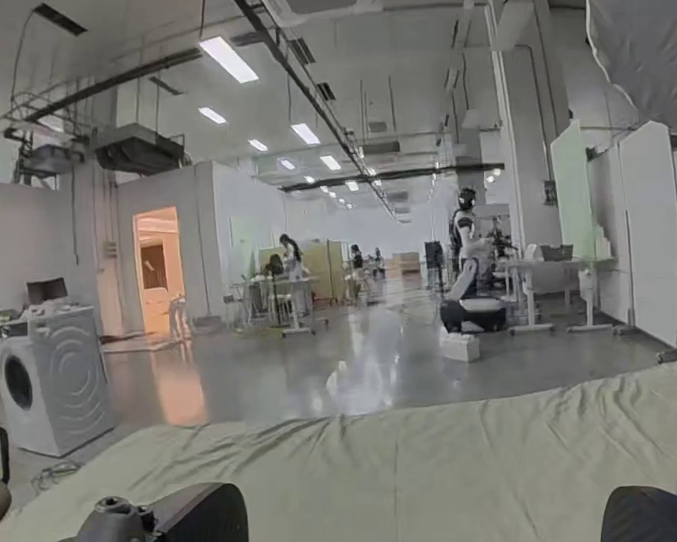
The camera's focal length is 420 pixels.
Question: Estimate the distance between the camera and point 253,320. Answer in meters. Just the number.
Answer: 6.93

Question: In three-dimensional space, how far apart are point 373,83 and point 308,179 in meters? Just the number.
Answer: 2.47

Question: Now determine: point 165,349 or point 365,295, which is farther from the camera?
Answer: point 365,295

Question: Camera-to-point 100,172 range in meters? Just the number.
Answer: 7.14

Question: Distance of point 373,83 from the lens in meters? Just the number.
Answer: 8.22

Question: Report the depth value at point 135,328. Answer in meters. Just the number.
Answer: 7.27

Question: Give the depth of point 308,179 relative to the camera. Answer in meters. Just the number.
Answer: 8.20

Question: What's the distance between point 165,349 and point 253,320 in meters? Just the number.
Answer: 1.62

